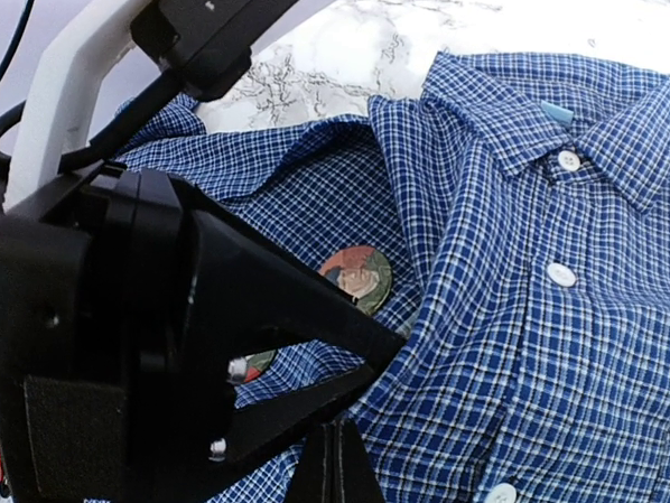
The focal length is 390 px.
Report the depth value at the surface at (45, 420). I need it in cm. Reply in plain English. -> 4.8 cm.
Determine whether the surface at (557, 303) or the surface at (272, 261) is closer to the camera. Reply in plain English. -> The surface at (272, 261) is nearer.
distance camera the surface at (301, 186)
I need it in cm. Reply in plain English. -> The camera is 23.6 cm from the surface at (301, 186).
